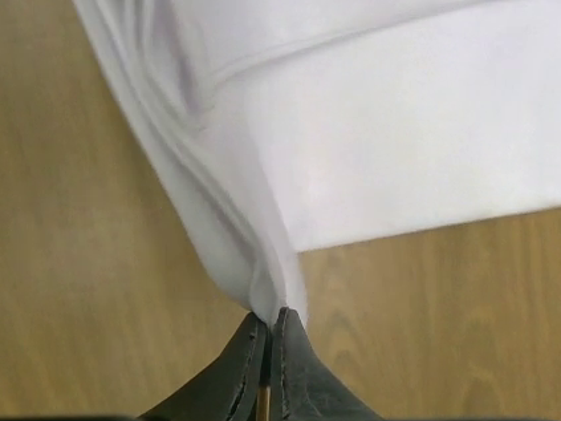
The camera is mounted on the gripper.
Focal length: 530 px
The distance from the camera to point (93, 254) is 225 mm.
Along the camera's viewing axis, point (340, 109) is 228 mm out.
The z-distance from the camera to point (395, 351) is 253 mm.
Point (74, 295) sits 227 mm from the camera.
